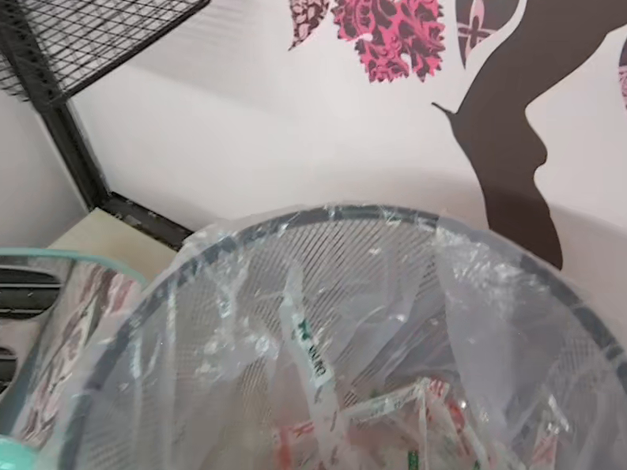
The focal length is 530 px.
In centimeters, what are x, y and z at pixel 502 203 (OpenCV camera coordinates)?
(14.0, -2.3, 40.1)

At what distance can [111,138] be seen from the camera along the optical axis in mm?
679

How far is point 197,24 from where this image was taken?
0.465 metres

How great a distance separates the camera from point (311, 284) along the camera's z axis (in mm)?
318

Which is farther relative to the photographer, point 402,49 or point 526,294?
point 402,49

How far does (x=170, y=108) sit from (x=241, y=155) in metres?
0.096

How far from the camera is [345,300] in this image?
1.053ft

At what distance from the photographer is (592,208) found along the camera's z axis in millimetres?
363

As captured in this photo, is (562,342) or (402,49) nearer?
(562,342)

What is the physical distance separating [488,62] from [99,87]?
1.521ft

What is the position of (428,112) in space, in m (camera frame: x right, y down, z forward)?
(0.083, -0.085, 0.390)

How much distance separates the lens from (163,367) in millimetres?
272

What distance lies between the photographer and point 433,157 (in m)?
0.410

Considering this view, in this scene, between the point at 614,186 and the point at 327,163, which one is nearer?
the point at 614,186

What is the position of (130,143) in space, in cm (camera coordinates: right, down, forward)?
(-23.0, -10.8, 65.3)

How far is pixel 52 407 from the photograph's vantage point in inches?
12.93

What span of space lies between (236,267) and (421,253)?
103 mm

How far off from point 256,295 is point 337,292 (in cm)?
4.8

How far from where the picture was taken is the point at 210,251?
11.54 inches

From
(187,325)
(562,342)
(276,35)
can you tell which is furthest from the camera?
(276,35)

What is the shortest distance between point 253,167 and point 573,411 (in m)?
0.374

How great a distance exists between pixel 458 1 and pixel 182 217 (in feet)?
1.523

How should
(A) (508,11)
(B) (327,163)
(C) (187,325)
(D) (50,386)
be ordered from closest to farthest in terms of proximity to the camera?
1. (C) (187,325)
2. (A) (508,11)
3. (D) (50,386)
4. (B) (327,163)
